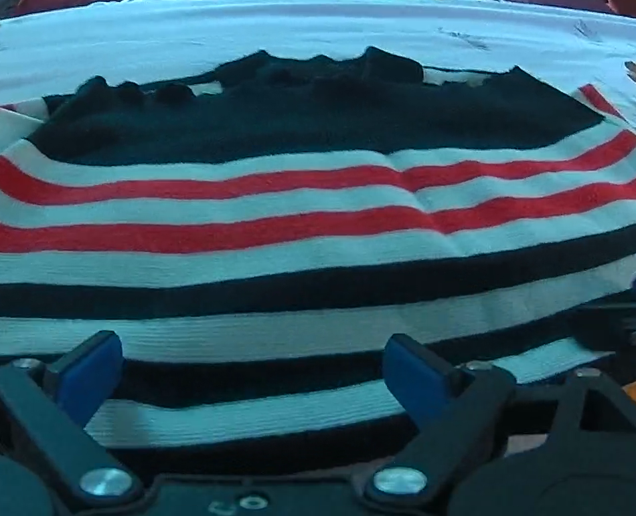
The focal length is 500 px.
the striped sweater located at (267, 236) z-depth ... 214 mm
